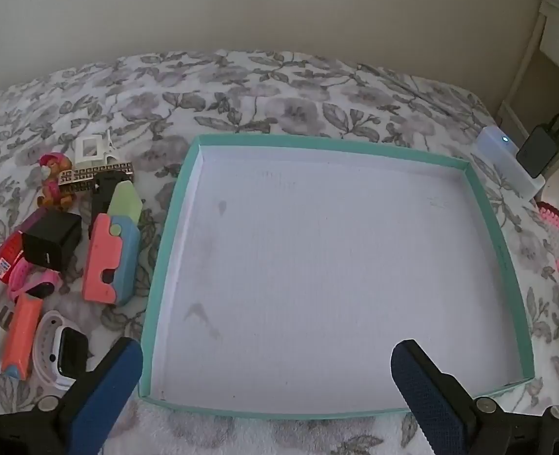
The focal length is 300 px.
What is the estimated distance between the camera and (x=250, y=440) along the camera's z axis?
0.158 meters

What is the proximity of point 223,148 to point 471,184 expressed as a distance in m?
0.265

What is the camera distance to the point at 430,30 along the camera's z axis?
1.368 ft

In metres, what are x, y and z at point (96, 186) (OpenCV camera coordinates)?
(-0.162, -0.039, 0.232)

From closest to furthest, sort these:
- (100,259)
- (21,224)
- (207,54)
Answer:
(100,259) < (21,224) < (207,54)

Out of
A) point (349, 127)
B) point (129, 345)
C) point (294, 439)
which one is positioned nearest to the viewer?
point (129, 345)

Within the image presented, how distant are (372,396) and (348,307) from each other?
6.9 cm

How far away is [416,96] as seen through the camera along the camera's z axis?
0.411 metres

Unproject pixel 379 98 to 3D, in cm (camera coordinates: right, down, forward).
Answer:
(14.5, -18.7, 38.9)

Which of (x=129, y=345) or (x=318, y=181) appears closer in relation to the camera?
(x=129, y=345)

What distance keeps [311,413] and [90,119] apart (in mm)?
438

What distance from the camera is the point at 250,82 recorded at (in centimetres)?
39.3

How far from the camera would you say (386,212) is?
26.7 centimetres

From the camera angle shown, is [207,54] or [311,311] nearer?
[311,311]

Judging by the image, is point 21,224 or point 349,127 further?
point 349,127

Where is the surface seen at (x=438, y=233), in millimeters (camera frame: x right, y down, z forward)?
(151, 4, 258)

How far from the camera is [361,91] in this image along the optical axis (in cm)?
39.8

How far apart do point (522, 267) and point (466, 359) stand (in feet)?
0.460

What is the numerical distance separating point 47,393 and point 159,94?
39.0cm

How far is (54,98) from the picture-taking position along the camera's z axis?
40.3 cm

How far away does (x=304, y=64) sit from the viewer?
43.7 cm

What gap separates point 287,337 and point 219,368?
5.2 cm

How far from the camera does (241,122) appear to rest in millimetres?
335
